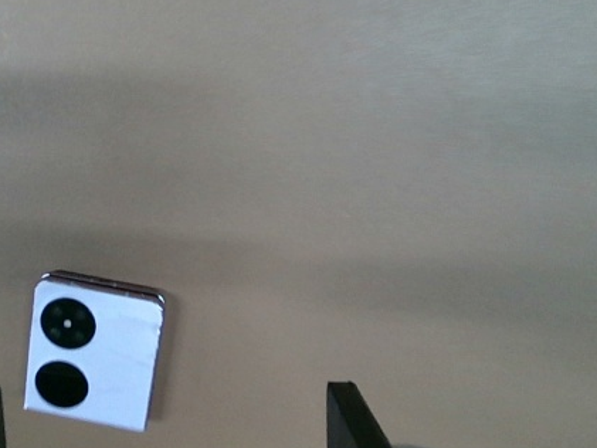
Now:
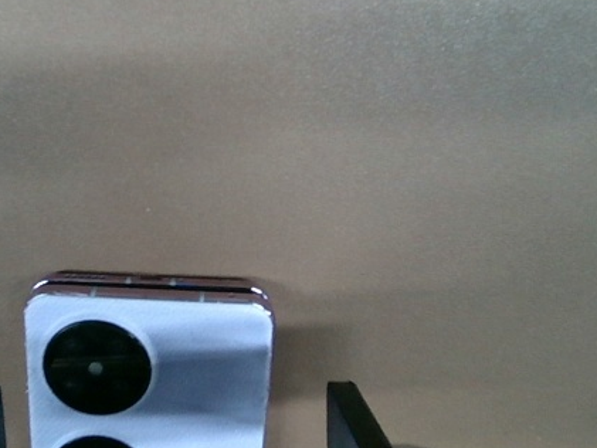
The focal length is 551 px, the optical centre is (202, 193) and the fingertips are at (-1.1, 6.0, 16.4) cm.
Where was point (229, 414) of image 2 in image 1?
[133, 359]
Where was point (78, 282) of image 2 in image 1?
[65, 277]
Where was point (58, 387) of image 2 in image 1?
[47, 331]
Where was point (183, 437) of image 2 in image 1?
[108, 369]
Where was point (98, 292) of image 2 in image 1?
[74, 283]
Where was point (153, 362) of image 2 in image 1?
[97, 325]
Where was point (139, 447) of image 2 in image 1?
[85, 371]
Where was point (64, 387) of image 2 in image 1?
[50, 331]
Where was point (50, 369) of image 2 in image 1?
[44, 320]
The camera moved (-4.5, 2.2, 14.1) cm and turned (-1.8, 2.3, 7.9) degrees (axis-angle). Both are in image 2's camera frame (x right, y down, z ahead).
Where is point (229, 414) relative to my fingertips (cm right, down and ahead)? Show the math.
Match in image 1: (133, 359)
Lens distortion: small
Corrected for the turn = (133, 359) rotated by (1.8, -2.3, -7.9) degrees = (133, 350)
Disparity in x = 133 - 229 = -96 px
Pixels from centre = 133 - 202 = -69 px
Depth = (focal length * move right - pixels from centre * move ahead) / disparity = (551 * (-4.5) - (-69) * 14.1) / (-96) = (-2479.5 - (-972.9)) / (-96) = -1506.6 / (-96) = 15.7 cm
Right of the camera = (x - centre x) * depth / focal length = (229 - 202) * 15.7 / 551 = 0.8 cm
Down from the camera = (y - centre y) * depth / focal length = (414 - 193) * 15.7 / 551 = 6.3 cm
Offset = (right, down, depth) - fingertips = (0.8, 6.3, 15.7) - (-1.1, 6.0, 16.4) = (1.9, 0.3, -0.7) cm
Is that point where the fingertips would close? yes
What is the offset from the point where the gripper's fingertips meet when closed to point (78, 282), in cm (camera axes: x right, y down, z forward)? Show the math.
Match in image 1: (65, 277)
Lens distortion: small
Corrected for the turn = (65, 277) rotated by (1.8, -2.3, -7.9) degrees = (54, 280)
Disparity in x = 54 - 78 = -24 px
Pixels from centre = 54 - 202 = -148 px
Depth = (focal length * move right - pixels from centre * move ahead) / disparity = (551 * (-4.5) - (-148) * 14.1) / (-24) = (-2479.5 - (-2086.8)) / (-24) = -392.7 / (-24) = 16.4 cm
Right of the camera = (x - centre x) * depth / focal length = (78 - 202) * 16.4 / 551 = -3.7 cm
Down from the camera = (y - centre y) * depth / focal length = (282 - 193) * 16.4 / 551 = 2.6 cm
Offset = (right, down, depth) - fingertips = (-3.7, 2.6, 16.4) - (-1.1, 6.0, 16.4) = (-2.6, -3.4, 0.0) cm
Is that point where the fingertips would close? no
